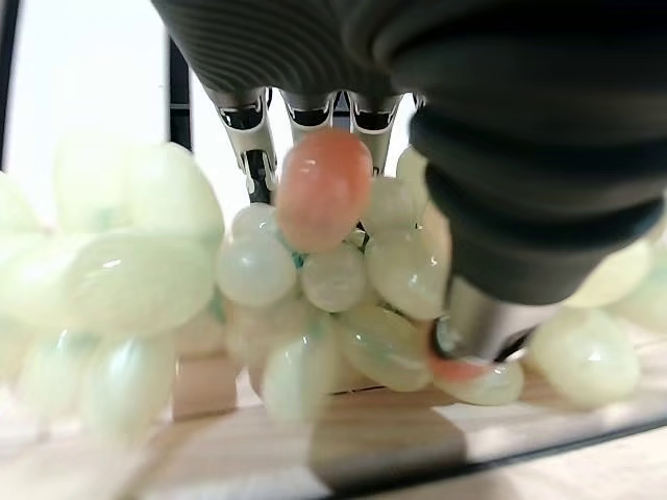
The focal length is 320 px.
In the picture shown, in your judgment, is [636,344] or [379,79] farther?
[636,344]

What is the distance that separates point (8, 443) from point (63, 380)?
0.035 metres

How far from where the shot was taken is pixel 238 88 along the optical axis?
9.0 cm

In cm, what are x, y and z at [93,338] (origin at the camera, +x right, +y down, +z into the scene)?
(-6.0, 1.7, 8.0)

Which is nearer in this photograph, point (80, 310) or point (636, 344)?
point (80, 310)

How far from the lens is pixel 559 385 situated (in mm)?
100

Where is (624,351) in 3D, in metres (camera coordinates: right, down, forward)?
(0.081, 0.023, 0.093)

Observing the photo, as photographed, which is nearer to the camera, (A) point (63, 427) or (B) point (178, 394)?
(A) point (63, 427)

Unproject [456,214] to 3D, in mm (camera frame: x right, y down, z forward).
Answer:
(20, -10, 56)

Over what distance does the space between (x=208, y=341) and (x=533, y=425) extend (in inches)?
3.96

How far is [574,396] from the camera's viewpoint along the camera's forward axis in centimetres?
9.6

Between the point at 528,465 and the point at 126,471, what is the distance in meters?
0.113

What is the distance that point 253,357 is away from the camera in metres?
0.099

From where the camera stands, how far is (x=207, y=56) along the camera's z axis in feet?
0.253

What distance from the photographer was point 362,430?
0.087 meters

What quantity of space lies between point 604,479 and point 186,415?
127 millimetres

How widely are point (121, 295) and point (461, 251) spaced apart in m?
0.078

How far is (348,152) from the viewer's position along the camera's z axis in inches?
3.29

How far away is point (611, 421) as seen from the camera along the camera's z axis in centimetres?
10.6

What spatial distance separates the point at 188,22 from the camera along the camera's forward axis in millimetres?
66

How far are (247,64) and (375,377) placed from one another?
8.7 centimetres
